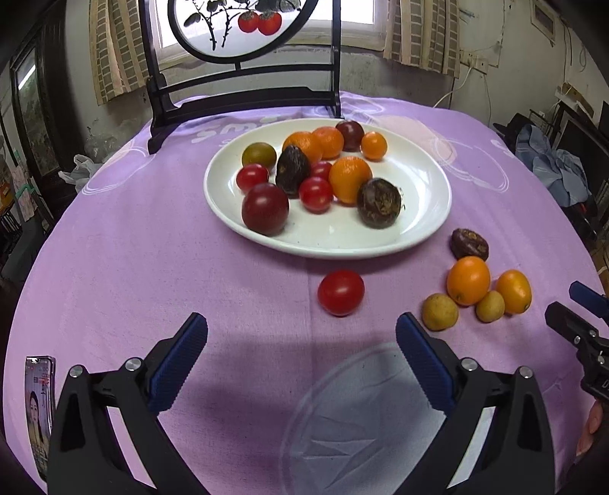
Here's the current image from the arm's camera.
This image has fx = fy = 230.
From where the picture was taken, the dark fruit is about 17 centimeters away.
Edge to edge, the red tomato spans 3 centimeters.
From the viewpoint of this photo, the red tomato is 14 centimeters away.
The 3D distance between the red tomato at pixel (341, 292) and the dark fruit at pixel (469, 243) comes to 13 centimeters.
